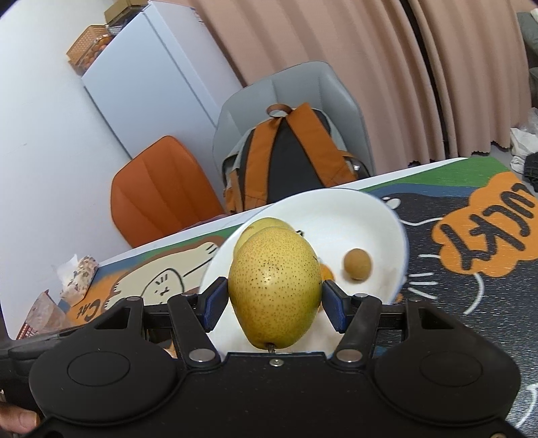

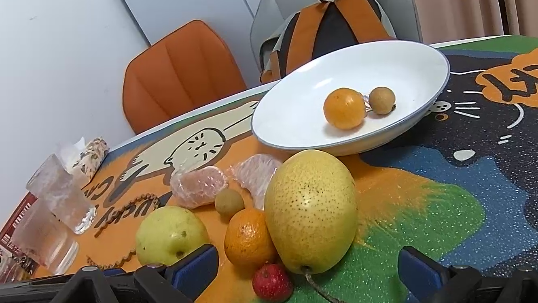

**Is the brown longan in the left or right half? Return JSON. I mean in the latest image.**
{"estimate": "right"}

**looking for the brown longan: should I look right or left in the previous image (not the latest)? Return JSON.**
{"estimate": "right"}

